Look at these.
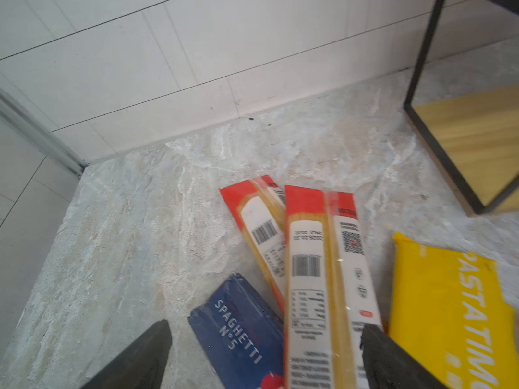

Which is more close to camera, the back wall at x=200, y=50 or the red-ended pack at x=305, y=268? The red-ended pack
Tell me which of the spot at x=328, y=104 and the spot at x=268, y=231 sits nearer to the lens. The spot at x=268, y=231
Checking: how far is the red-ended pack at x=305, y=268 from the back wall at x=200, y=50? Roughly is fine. 16 inches
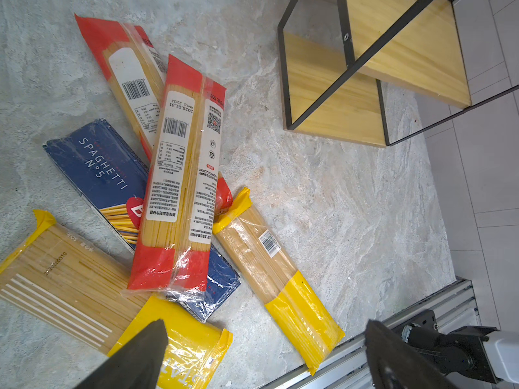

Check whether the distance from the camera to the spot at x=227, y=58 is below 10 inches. No
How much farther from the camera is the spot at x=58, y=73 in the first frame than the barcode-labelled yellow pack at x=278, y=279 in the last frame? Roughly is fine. 3 inches
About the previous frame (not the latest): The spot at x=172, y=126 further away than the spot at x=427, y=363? Yes
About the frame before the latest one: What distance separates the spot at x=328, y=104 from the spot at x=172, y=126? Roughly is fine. 13 inches
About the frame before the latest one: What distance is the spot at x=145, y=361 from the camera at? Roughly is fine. 3 inches
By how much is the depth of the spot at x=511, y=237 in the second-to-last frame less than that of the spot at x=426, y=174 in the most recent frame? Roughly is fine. 15 inches
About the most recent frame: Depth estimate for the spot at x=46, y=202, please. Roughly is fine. 10 inches
